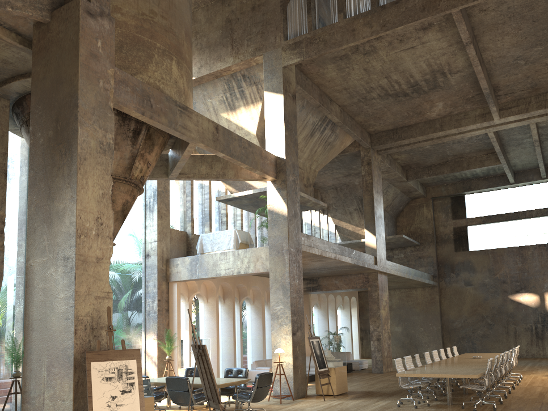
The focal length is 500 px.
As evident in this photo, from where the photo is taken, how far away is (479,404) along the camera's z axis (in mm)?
10300

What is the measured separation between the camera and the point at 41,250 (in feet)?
22.8

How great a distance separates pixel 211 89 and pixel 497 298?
1829cm

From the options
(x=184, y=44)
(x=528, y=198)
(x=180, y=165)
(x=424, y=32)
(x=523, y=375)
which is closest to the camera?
(x=184, y=44)

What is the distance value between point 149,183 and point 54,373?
10004 millimetres

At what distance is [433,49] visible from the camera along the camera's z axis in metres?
14.5

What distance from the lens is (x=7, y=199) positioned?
43.9 m

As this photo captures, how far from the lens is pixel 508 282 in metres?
25.1

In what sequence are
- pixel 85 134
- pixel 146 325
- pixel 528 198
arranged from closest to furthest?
pixel 85 134 < pixel 146 325 < pixel 528 198

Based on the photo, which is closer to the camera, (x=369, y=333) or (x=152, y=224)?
(x=152, y=224)

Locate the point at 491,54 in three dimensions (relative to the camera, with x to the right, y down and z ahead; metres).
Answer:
(6.20, -4.27, 14.86)

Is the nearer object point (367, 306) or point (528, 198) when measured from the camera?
point (367, 306)

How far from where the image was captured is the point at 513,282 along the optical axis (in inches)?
984

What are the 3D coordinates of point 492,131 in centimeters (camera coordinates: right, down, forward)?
(814, -271, 1903)

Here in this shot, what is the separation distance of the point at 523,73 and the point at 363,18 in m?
6.27

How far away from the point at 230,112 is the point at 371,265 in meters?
7.30

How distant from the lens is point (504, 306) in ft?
81.9

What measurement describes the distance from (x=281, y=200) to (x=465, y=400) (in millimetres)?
6614

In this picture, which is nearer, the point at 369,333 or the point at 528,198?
the point at 369,333

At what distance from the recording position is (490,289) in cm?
2544

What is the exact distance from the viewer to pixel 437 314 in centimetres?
2623

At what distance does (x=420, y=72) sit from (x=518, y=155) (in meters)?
10.3

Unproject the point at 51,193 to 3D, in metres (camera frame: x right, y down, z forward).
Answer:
(-3.09, -0.16, 7.04)
